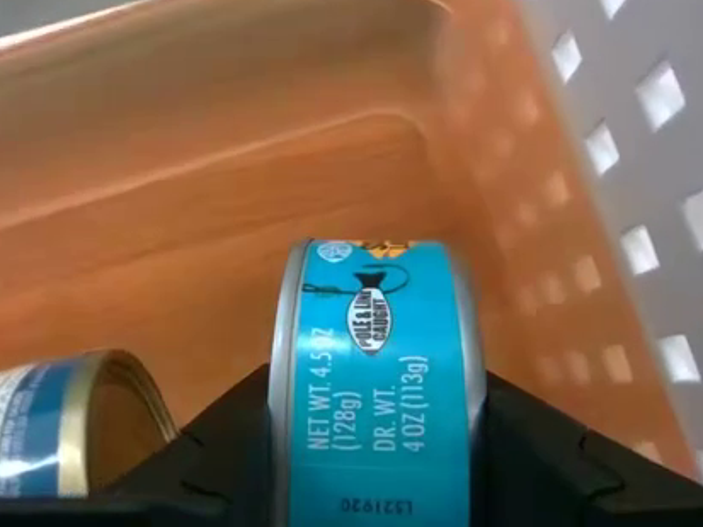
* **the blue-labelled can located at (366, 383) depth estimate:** 8.5 cm
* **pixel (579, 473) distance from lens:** 6.4 cm
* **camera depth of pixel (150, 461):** 6.3 cm
